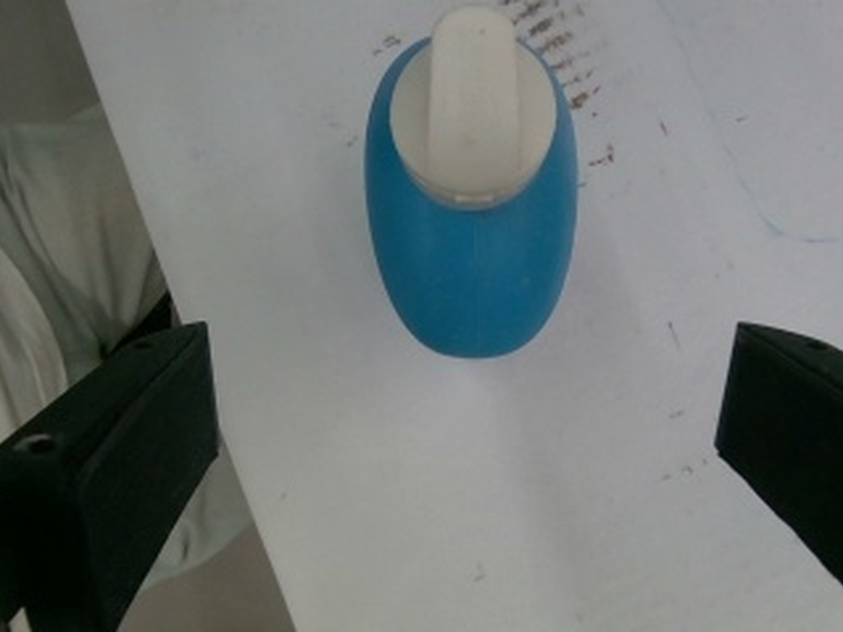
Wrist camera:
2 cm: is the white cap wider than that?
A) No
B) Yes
B
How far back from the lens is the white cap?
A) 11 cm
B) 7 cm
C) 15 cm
A
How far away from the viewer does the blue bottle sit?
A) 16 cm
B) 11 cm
B
